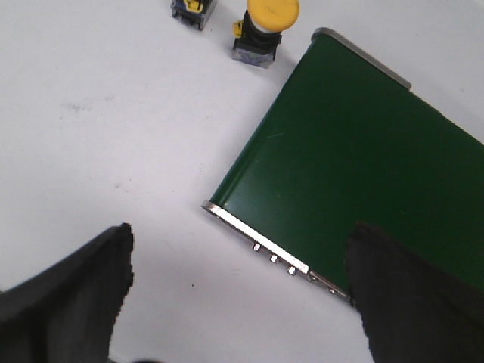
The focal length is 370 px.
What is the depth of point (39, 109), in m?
0.296
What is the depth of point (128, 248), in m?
0.114
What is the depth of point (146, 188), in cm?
30.2
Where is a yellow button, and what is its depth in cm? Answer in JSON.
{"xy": [274, 15], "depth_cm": 26.2}
